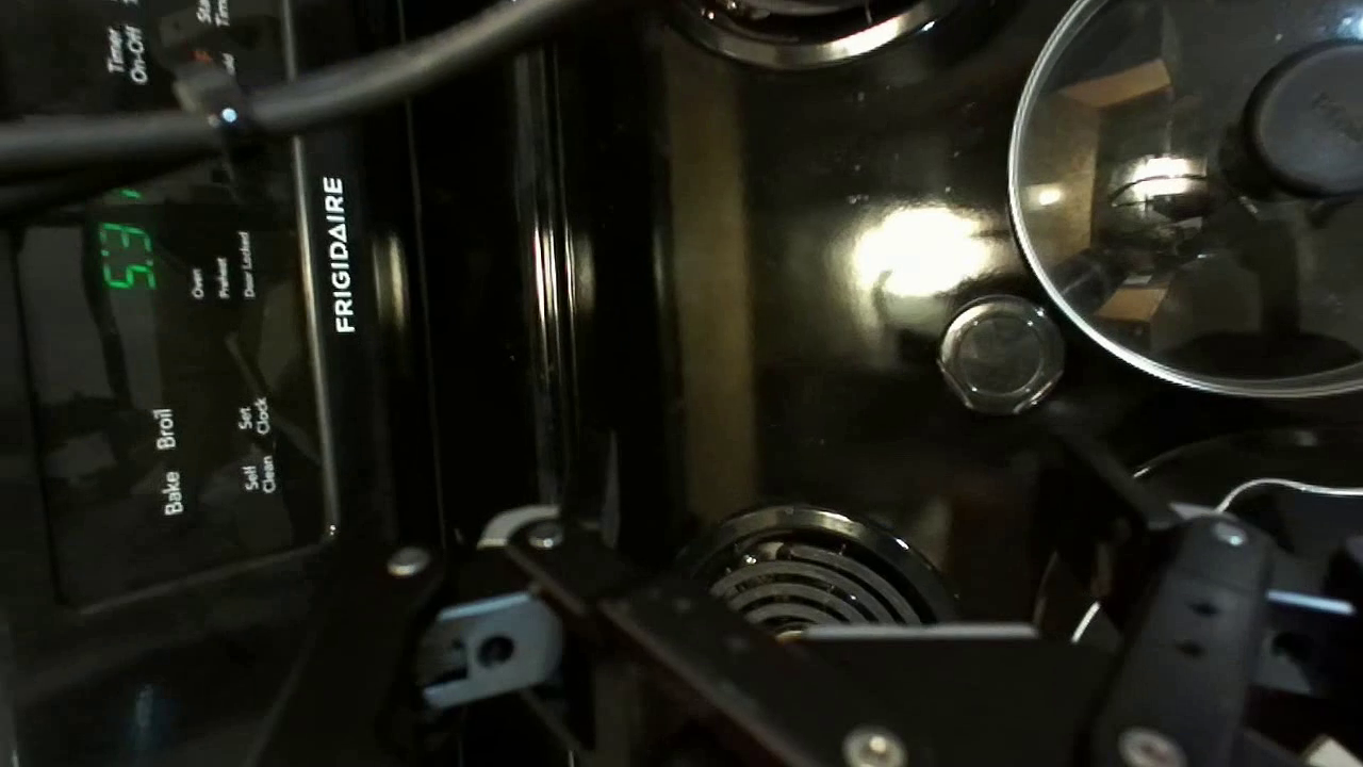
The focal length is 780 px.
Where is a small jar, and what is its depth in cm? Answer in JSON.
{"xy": [1001, 356], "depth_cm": 28.7}
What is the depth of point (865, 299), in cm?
41.6
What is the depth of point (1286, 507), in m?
0.26
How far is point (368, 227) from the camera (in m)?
0.33
